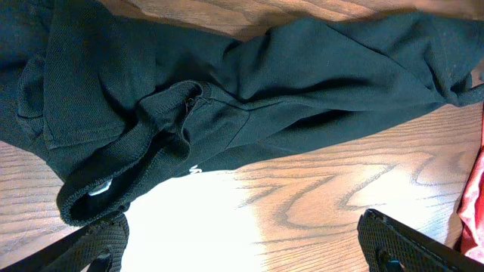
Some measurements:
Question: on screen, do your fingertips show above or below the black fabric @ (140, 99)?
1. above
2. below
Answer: 2

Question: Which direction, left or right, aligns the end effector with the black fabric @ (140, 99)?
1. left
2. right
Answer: 1

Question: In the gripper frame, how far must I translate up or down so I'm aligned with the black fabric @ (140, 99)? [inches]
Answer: 0.6 in up

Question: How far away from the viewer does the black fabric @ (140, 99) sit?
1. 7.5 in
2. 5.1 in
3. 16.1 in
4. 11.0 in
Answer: 1

